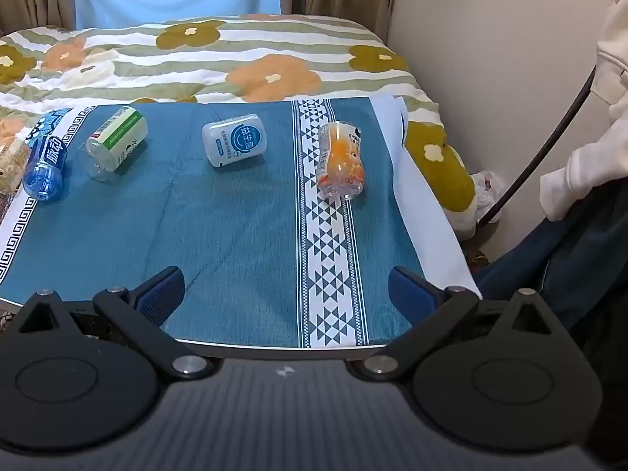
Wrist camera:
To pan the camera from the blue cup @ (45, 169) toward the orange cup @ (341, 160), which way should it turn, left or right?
right
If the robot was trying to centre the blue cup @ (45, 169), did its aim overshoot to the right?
yes
